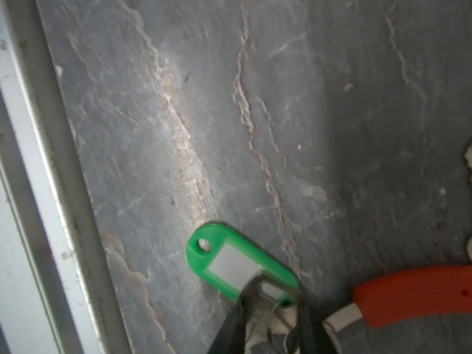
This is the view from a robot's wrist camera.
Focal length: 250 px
### Where's the green oblong plastic key tag at (237, 260) relative to the claw, left or right? Format: JSON
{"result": "left"}

### Report the distance the green oblong plastic key tag at (237, 260) lies ahead of the fingertips along the gripper's heading. In meters, please. Format: JSON
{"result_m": 0.011}

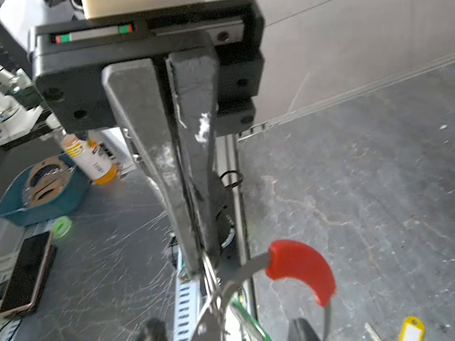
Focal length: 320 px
### Where's the yellow-tagged key relative to the claw, left or right? Format: JSON
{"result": "right"}

### Report the distance the yellow-tagged key lies ahead of the fingertips along the gripper's heading. In meters, please. Format: JSON
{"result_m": 0.182}

